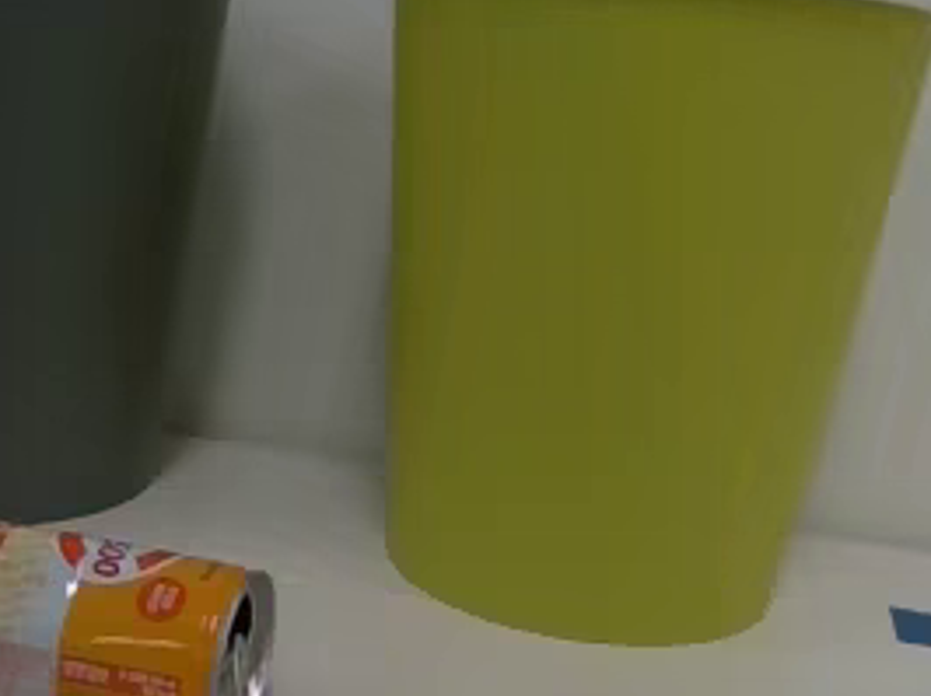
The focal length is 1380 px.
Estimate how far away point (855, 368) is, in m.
0.633
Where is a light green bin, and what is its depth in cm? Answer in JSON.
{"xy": [631, 278], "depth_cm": 45.2}
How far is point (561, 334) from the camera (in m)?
0.464
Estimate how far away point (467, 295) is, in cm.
47.8
